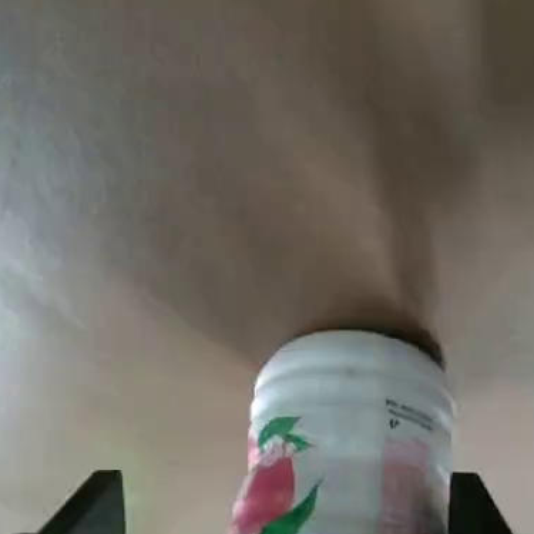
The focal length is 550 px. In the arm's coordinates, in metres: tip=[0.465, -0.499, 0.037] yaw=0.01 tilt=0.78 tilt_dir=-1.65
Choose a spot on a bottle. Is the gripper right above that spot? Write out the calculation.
Bottle: pixel (345, 479)
Spot straight below the gripper: (306, 349)
Error right in the picture ≈ 0.016 m
Error up in the picture ≈ 0.023 m, after correcting for the viewing angle (in raw pixels, the point is below the landing spot)
Picture right, in the arm's axes = (cos(yaw), sin(yaw)) = (cos(0.01), sin(0.01)) = (1.000, 0.010)
Picture up, in the arm's axes = (-sin(yaw), cos(yaw)) = (-0.010, 1.000)
Move = error right × picture right + error up × picture up = 0.016 × (1.000, 0.010) + 0.023 × (-0.010, 1.000) = (0.016, 0.023) m
Goal = tip + move = (0.465, -0.499) + (0.016, 0.023) = (0.481, -0.476) m
Distance to move = √(0.016² + 0.023²) = 0.028 m
Lined up (within 0.02 m)? 0.028 ≥ 0.02, so no
